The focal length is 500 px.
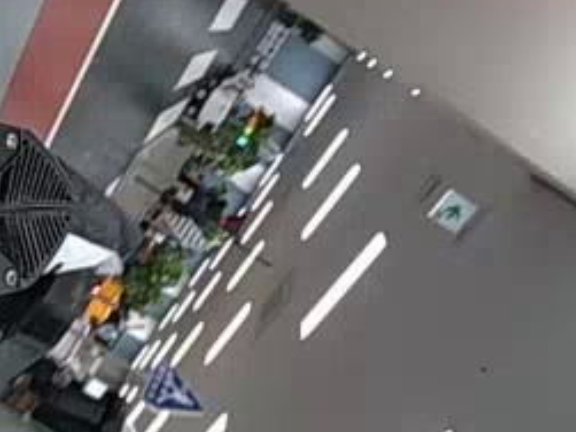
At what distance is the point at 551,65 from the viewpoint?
2110 mm

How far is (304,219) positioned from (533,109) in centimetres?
469.3

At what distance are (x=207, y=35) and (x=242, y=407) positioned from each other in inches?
155.21

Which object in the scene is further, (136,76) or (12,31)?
(136,76)

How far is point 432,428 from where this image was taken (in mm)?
2594

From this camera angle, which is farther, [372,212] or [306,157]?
[306,157]

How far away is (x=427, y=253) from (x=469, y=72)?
1734 mm

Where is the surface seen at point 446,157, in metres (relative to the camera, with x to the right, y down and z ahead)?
(1.273, -0.481, 4.224)

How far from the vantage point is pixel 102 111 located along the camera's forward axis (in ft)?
12.132

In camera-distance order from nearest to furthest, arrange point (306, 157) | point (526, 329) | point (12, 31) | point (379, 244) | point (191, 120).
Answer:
1. point (12, 31)
2. point (526, 329)
3. point (379, 244)
4. point (191, 120)
5. point (306, 157)

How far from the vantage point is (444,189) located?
3.961 m

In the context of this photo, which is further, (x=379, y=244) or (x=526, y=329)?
(x=379, y=244)

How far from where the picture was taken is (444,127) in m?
4.577

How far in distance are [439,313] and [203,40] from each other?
3.728 metres

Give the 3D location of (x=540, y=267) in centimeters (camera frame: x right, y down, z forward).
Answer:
(122.1, 25.2, 258.7)

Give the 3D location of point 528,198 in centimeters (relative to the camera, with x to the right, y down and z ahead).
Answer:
(134.7, -9.9, 297.8)

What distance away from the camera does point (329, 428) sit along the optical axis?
3.454 meters

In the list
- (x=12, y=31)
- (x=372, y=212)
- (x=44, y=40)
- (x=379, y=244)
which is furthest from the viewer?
(x=372, y=212)

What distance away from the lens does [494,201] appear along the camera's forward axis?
128.76 inches

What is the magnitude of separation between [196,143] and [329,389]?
475.4 centimetres

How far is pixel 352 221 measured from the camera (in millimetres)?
5280

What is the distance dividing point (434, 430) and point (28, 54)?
3055 millimetres

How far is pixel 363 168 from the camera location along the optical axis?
5.904 meters
